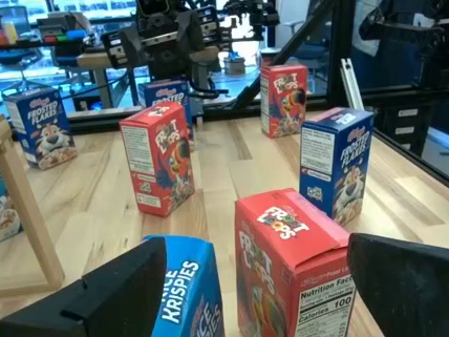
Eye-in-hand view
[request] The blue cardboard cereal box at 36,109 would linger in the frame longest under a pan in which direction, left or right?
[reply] left
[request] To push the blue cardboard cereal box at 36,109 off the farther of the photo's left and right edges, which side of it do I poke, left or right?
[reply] left
